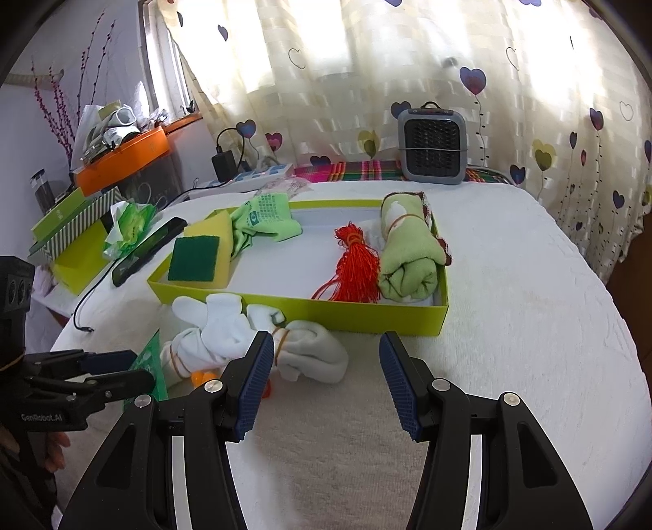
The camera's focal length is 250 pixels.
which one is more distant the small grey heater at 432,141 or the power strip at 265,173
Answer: the power strip
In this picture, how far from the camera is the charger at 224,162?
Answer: approximately 19.2 in
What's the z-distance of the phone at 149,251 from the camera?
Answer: approximately 12.6 in
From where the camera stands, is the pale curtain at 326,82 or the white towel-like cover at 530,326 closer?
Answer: the white towel-like cover
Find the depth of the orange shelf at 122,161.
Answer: approximately 15.0 in
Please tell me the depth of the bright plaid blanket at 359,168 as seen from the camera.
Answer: approximately 19.5 in
